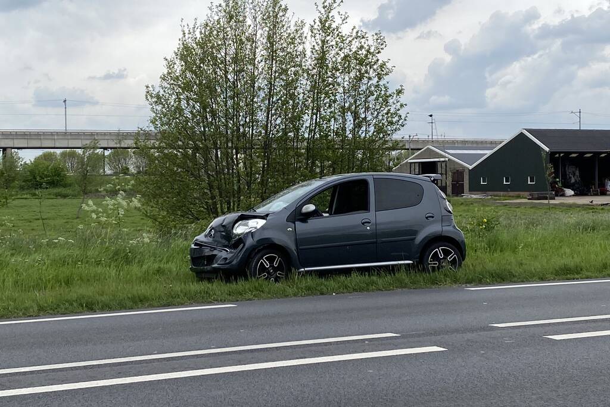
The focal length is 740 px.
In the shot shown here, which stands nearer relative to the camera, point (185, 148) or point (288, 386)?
point (288, 386)

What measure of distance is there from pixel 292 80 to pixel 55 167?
44.4m

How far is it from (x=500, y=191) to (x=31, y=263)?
60.9 metres

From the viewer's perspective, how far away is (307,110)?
21.9 m

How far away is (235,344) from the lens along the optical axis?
22.8 feet

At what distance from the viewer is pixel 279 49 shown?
72.1 ft

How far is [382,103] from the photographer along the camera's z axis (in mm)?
22422

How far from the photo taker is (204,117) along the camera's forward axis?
21719mm

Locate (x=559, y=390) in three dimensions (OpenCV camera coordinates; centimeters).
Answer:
(180, 133, 523)

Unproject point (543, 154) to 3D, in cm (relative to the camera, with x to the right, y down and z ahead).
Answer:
(1410, -289, 4359)

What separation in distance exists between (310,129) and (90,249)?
1016 cm

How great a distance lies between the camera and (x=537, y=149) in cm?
6312

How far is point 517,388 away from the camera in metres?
5.30

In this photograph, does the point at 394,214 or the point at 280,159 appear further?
the point at 280,159

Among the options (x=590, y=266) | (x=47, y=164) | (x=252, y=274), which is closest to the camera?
(x=252, y=274)

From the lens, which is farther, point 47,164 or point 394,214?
point 47,164

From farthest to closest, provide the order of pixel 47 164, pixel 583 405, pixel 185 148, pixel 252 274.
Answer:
pixel 47 164 > pixel 185 148 > pixel 252 274 > pixel 583 405

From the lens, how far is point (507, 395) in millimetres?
5105

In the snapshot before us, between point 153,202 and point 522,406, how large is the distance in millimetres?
18175

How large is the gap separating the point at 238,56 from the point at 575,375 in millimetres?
17560

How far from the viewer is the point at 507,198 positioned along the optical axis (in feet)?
208

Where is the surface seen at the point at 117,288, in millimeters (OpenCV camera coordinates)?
(-2685, 1212, 10570)

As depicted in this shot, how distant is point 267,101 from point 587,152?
4694 cm
